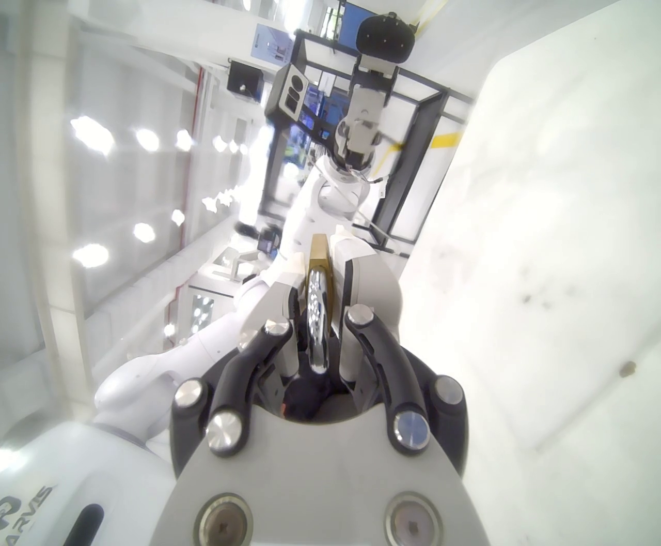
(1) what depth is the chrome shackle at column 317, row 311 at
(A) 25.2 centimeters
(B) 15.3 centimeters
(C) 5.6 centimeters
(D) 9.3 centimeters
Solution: D
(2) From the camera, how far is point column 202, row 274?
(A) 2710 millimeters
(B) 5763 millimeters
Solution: B
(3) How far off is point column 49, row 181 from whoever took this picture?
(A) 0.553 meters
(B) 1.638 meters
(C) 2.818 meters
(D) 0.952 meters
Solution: C
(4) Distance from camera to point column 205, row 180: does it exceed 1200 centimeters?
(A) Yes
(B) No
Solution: B
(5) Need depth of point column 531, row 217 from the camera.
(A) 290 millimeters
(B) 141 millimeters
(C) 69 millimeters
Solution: A
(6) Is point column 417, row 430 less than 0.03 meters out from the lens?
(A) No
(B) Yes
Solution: A
